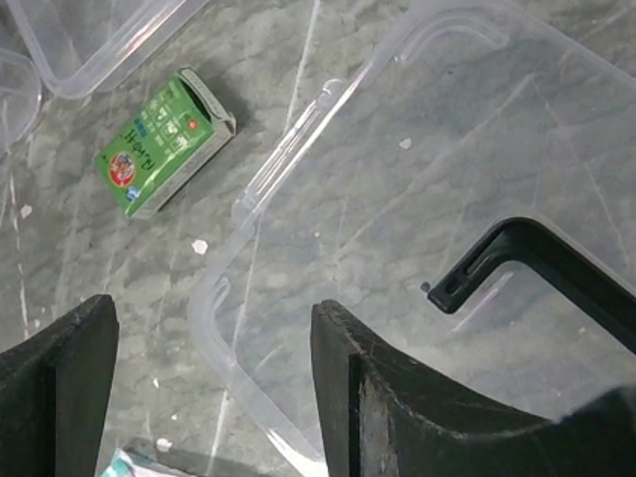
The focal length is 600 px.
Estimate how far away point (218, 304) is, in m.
0.259
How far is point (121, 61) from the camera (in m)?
0.282
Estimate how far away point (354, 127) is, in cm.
22.7
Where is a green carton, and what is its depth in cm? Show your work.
Position in the image: (183, 126)
Edge pixels: (115, 193), (213, 95)
Size in the image = sqrt((213 - 115)^2 + (193 - 95)^2) = 139 px
Real size: about 6.1 cm
Depth = focal length * real size / size in the image = 600 * 6.1 / 139 = 26.3 cm
